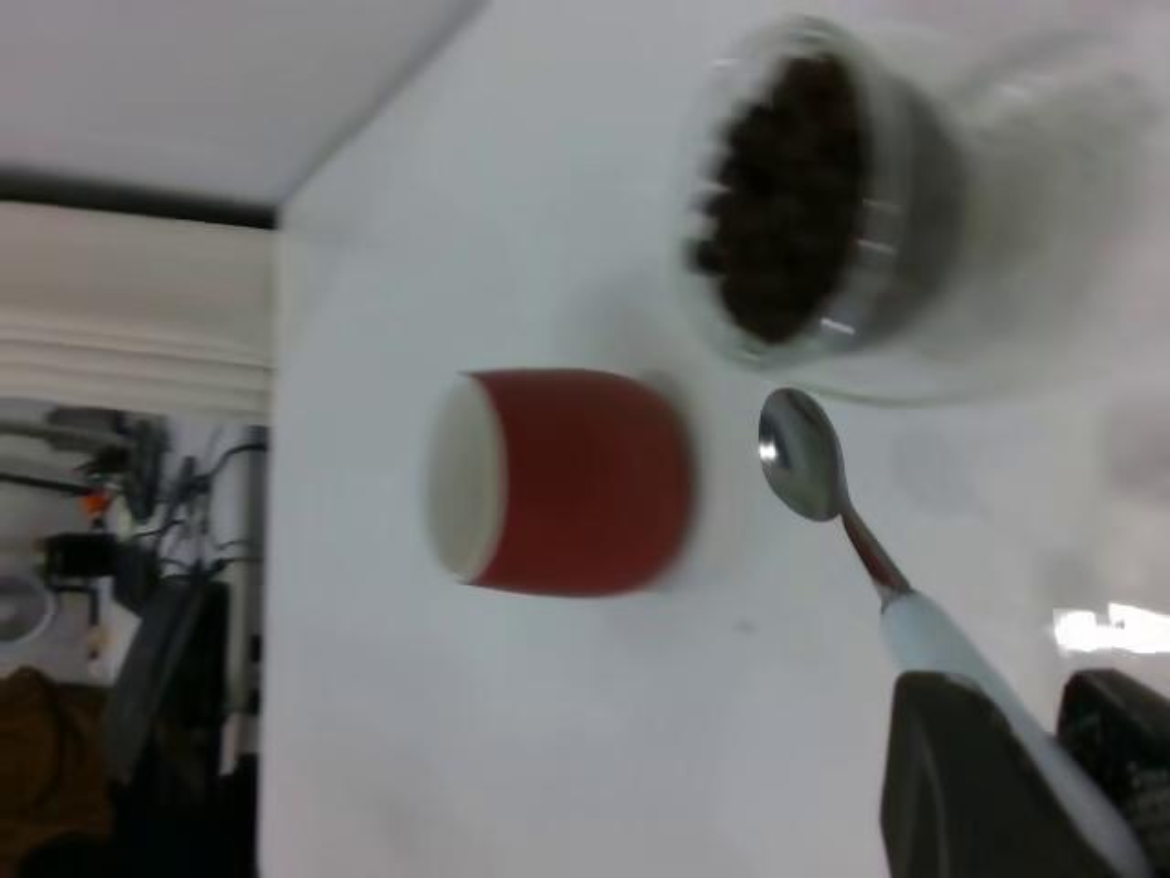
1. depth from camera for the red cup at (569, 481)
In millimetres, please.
Approximately 404 millimetres.
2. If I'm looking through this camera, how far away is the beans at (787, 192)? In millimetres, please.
Approximately 290 millimetres.
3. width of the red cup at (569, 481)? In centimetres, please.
Approximately 10.9 centimetres.
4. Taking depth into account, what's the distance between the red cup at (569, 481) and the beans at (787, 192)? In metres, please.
Approximately 0.149 metres.
